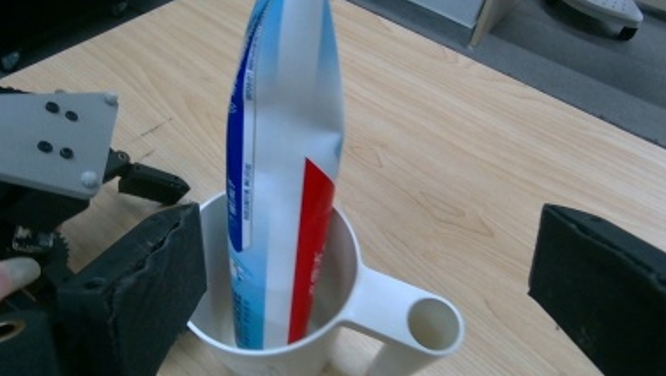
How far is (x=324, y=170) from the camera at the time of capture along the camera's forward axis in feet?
0.475

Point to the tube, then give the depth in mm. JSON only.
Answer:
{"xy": [283, 161], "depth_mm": 139}

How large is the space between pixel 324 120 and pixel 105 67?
1.049 ft

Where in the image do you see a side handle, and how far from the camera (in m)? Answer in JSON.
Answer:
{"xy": [403, 325], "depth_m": 0.137}

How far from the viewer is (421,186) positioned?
0.301m

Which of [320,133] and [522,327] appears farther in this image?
[522,327]

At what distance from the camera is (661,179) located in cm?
32.2

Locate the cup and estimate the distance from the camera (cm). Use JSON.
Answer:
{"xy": [271, 355], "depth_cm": 13.1}

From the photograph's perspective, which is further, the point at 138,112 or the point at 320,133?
the point at 138,112

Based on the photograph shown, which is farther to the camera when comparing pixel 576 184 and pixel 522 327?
pixel 576 184

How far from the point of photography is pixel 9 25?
1.077 metres

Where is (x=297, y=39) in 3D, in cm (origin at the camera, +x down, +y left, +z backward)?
(-4.6, 1.1, -11.9)

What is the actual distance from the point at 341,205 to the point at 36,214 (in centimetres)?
18.1

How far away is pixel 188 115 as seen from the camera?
1.082 ft

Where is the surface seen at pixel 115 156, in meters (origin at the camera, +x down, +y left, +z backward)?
(-0.020, 0.134, -0.237)

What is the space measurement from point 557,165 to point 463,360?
0.193 meters

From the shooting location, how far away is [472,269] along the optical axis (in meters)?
0.261

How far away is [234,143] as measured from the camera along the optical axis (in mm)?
138

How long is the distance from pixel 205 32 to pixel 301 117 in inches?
12.99

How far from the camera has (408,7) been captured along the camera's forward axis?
5.064ft
